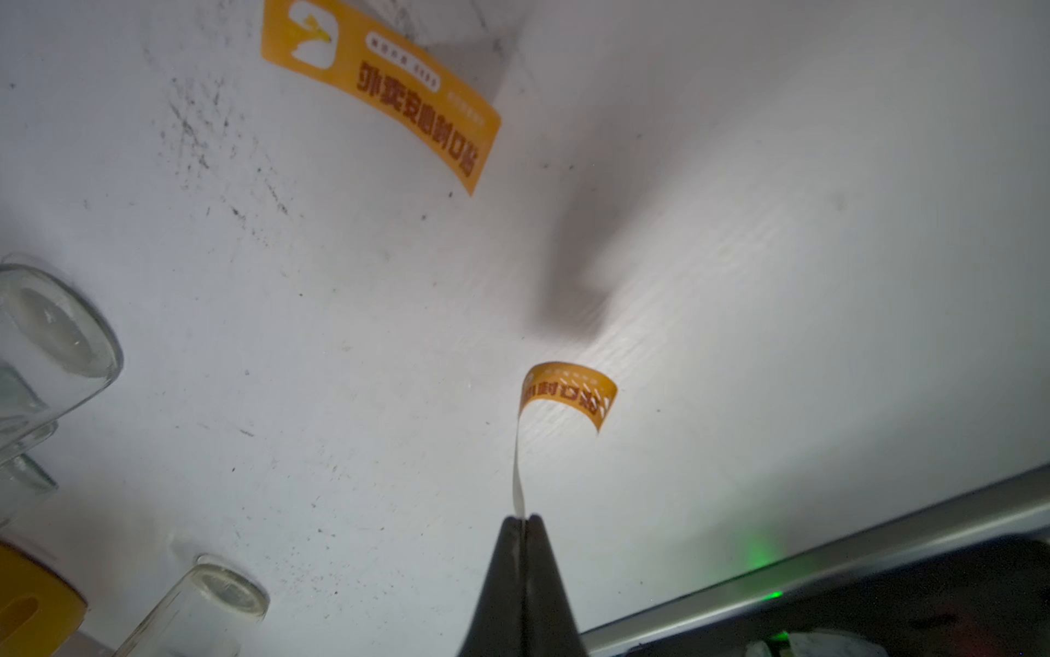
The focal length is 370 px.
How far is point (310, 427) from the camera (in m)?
0.197
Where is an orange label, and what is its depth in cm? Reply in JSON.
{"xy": [322, 39], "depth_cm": 10.1}
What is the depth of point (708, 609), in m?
0.181
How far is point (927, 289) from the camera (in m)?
0.102
